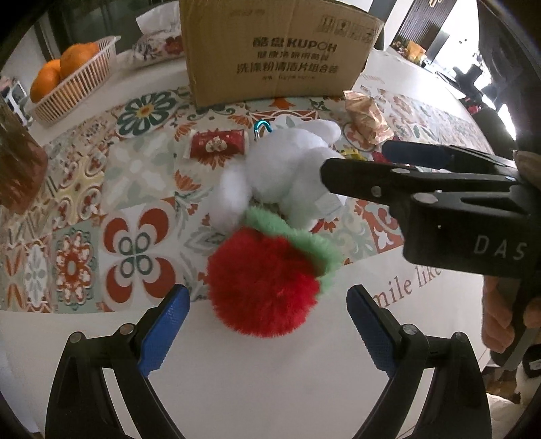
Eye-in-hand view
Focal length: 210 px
Is there a white plush animal in this image? Return a boolean.
True
